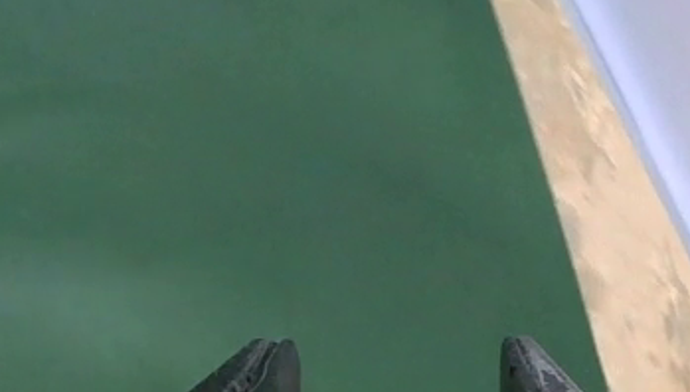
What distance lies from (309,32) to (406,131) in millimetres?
49

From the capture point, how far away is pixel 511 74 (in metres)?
0.336

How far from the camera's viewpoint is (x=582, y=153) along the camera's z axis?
0.474 m

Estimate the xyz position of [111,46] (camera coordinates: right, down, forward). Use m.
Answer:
(-0.070, -0.045, 0.270)

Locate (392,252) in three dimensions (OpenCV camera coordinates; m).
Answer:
(0.018, 0.020, 0.300)

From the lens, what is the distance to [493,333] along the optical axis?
0.314 meters

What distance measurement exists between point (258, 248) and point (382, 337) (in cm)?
5.4

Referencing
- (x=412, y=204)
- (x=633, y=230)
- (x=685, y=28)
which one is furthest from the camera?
(x=633, y=230)

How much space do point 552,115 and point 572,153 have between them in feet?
0.082

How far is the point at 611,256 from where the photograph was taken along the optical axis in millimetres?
479

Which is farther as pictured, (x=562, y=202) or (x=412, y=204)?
(x=562, y=202)

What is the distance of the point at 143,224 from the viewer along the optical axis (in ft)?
0.861

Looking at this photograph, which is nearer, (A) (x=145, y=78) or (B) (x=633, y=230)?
(A) (x=145, y=78)

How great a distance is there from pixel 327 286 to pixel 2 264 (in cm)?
9.8

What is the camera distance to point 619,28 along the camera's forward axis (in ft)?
1.611

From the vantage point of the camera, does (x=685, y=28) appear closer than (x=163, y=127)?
No

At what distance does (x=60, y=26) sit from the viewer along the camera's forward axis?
0.264 m

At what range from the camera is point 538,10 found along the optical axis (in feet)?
1.534

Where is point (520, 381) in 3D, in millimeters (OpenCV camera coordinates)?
(25, 26, 118)

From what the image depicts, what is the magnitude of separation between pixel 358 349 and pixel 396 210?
0.168ft

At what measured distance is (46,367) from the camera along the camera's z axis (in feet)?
0.799

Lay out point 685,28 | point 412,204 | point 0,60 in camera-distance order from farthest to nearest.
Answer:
1. point 685,28
2. point 412,204
3. point 0,60

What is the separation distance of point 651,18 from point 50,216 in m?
0.356
